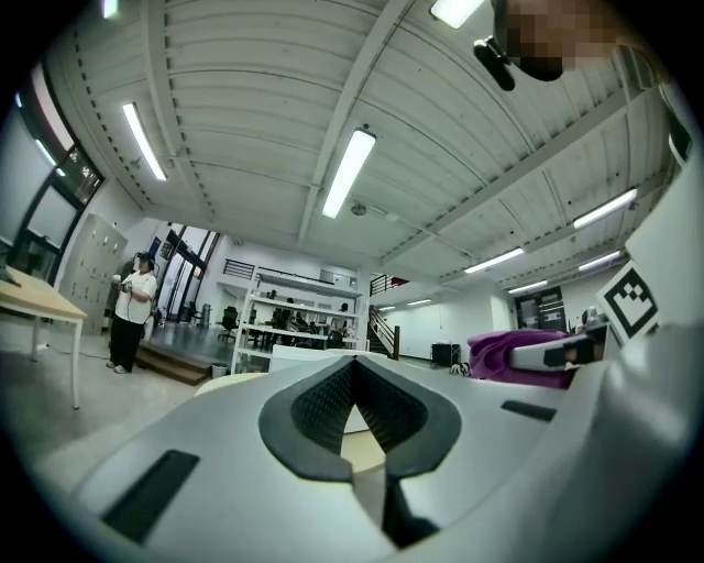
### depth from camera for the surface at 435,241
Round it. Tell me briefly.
About 10 ft from the camera.

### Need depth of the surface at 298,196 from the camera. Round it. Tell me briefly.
7 ft from the camera.

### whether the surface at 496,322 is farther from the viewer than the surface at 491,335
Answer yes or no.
yes

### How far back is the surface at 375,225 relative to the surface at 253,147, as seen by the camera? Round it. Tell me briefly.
4 ft, approximately.

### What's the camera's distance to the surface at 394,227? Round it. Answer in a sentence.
It's roughly 9 ft from the lens.

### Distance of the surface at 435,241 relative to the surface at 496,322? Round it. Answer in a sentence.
It comes to 12 ft.

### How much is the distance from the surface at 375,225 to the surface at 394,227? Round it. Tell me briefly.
Straight line: 1 ft.

